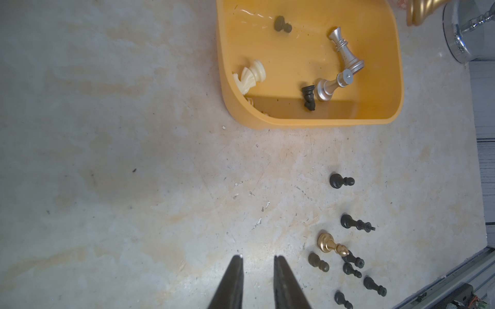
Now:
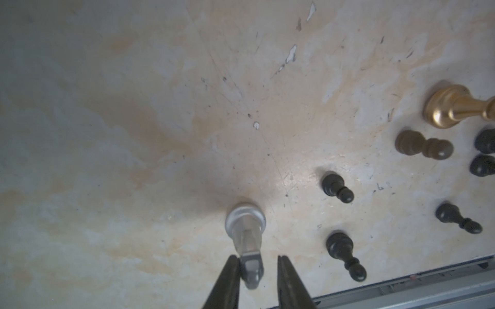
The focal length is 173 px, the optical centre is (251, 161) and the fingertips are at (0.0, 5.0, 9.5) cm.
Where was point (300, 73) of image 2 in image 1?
[263, 229]
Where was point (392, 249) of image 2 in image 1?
out of view
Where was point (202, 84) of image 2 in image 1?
[215, 236]
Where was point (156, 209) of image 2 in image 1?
out of view
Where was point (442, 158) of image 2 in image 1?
[326, 271]
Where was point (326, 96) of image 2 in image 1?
[275, 239]
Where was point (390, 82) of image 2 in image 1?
[302, 231]
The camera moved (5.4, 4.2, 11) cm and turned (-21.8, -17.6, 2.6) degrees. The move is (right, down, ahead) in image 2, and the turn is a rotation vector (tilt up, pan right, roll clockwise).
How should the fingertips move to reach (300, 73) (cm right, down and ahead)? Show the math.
Same point in image 1: (263, 229)
Lens distortion: small, but non-square pixels can throw off triangulation
Estimated depth ~ 10.3 cm
Right of the camera ~ 2.9 cm
Down from the camera ~ -4.9 cm
From the fingertips = (right, down, depth) - fingertips = (2.9, -4.9, 10.3) - (0.0, 5.0, 9.5) = (2.9, -9.9, 0.8) cm
Between the fingers? no
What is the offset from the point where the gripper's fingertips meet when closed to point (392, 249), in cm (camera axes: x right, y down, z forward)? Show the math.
Same point in image 1: out of view, so can't triangulate
Estimated depth ~ 15.0 cm
Right of the camera ~ 12.2 cm
Down from the camera ~ 7.1 cm
From the fingertips = (right, down, depth) - fingertips = (12.2, 7.1, 15.0) - (0.0, 5.0, 9.5) = (12.2, 2.1, 5.5) cm
Between the fingers? no
